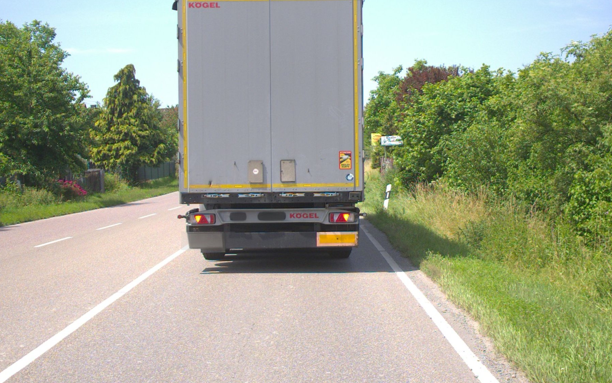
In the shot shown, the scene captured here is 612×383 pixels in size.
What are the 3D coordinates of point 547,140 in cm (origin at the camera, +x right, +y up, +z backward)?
(461, 97, -2218)

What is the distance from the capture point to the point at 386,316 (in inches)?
457

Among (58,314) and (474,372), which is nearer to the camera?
(474,372)

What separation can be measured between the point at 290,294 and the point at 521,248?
7.27 metres

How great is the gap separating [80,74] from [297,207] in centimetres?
3150

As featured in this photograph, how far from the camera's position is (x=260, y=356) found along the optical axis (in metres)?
9.24

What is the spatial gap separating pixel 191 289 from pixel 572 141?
13.3 meters

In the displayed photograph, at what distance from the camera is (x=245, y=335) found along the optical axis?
10.5 meters

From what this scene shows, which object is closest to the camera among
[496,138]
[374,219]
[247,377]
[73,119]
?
[247,377]

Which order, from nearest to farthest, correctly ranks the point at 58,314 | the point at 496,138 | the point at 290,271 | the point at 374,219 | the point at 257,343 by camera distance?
the point at 257,343 → the point at 58,314 → the point at 290,271 → the point at 496,138 → the point at 374,219

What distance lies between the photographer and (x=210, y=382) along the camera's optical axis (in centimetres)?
816

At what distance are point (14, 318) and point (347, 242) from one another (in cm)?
539

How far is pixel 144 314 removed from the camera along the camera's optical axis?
11822mm

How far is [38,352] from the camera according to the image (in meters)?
9.43

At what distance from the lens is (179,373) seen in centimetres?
851

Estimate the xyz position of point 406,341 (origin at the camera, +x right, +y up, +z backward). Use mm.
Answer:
(871, -1289, -10085)

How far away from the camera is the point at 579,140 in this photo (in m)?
22.1

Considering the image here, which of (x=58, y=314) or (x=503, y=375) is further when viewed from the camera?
(x=58, y=314)

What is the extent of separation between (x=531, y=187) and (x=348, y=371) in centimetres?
1668

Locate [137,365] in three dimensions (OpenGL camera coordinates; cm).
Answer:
(-128, -131, -882)

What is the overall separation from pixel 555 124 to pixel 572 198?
1447mm

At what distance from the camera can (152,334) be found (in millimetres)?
10457

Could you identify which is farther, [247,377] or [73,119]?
[73,119]
